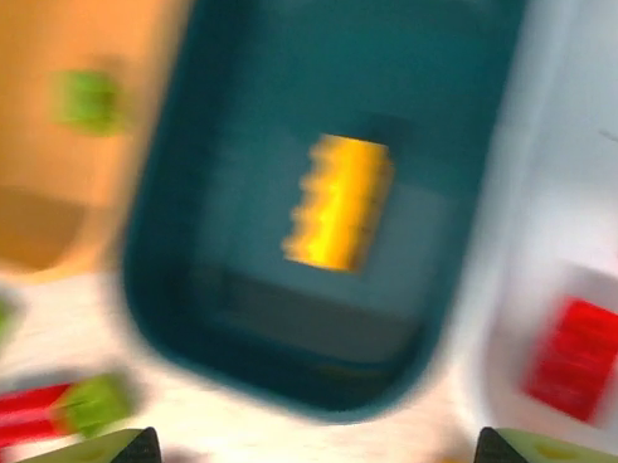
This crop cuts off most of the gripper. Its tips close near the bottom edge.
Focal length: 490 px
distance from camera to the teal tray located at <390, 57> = 27.2 cm
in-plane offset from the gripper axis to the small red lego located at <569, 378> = Right 10.9 cm, then down 6.1 cm
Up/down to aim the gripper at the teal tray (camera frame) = Up
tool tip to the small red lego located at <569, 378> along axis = 9.9 cm
